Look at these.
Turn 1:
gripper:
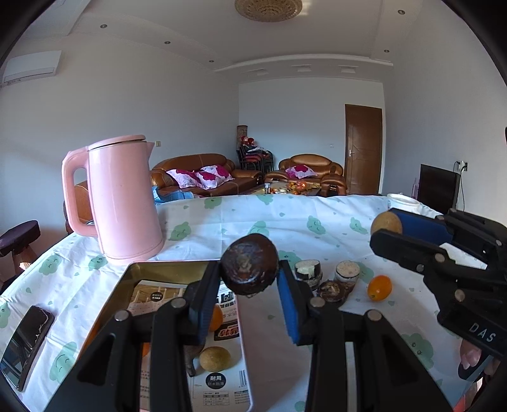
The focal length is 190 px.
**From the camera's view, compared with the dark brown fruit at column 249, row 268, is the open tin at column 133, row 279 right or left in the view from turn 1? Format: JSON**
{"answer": "left"}

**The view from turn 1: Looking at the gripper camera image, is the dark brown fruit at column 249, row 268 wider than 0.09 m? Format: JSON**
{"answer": false}

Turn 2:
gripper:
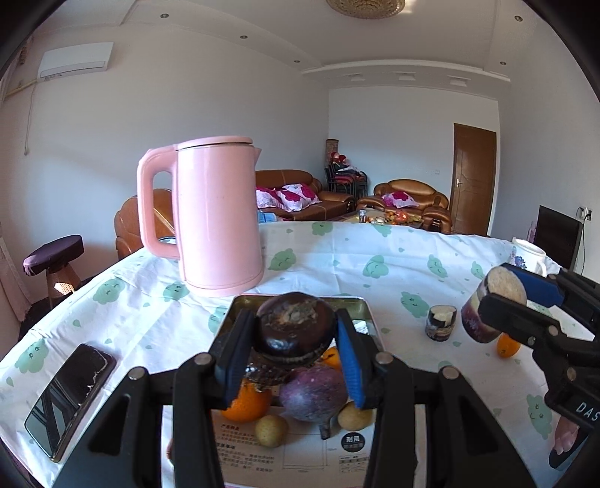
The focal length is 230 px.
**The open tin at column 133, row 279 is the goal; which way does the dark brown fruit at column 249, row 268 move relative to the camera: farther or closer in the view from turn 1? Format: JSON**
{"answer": "farther"}

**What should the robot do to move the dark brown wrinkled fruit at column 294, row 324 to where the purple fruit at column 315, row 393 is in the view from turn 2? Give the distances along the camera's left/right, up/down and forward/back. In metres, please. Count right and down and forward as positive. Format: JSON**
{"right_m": 0.014, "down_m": 0.062, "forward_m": 0.033}

